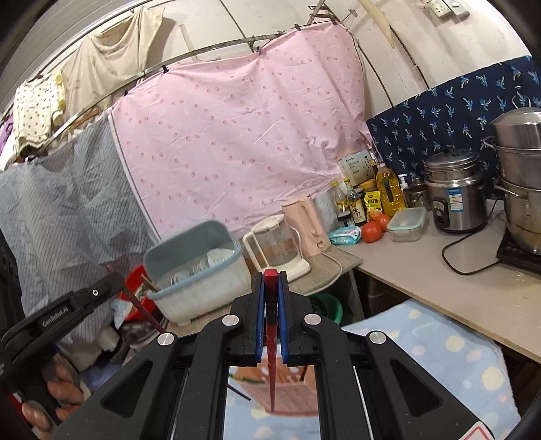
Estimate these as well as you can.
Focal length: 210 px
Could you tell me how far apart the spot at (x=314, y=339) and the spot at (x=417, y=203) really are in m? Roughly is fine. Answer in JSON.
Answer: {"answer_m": 0.98}
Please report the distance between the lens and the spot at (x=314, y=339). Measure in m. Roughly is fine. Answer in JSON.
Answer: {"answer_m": 0.07}
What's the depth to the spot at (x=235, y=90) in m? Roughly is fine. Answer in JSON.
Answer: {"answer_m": 0.86}
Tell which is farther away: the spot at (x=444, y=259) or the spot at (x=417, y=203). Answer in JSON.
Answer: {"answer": "spot at (x=417, y=203)"}
